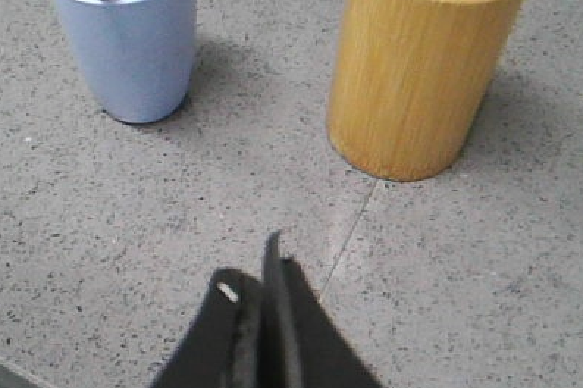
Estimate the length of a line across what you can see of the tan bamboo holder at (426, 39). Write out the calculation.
True size ~ 7.7 cm
Edge pixels: (346, 6), (494, 68)
Size in pixels = sqrt((494 - 346)**2 + (68 - 6)**2) = 160 px
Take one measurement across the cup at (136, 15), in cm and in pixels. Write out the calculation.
True size ~ 6.9 cm
Edge pixels: (58, 15), (194, 15)
Size in pixels = 194 - 58 = 136 px
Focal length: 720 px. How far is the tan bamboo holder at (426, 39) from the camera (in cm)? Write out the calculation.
Distance from the camera = focal length * true size / size in pixels = 720 * 7.7 / 160 = 34.6 cm
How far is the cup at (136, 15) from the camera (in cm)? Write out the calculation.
Distance from the camera = focal length * true size / size in pixels = 720 * 6.9 / 136 = 36.5 cm
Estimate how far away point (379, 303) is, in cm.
35.7
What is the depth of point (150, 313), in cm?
35.4
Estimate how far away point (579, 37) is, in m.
0.483
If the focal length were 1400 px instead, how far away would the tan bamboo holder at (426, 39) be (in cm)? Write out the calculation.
Distance from the camera = focal length * true size / size in pixels = 1400 * 7.7 / 160 = 67.4 cm
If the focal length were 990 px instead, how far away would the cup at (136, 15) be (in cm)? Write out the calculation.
Distance from the camera = focal length * true size / size in pixels = 990 * 6.9 / 136 = 50.2 cm
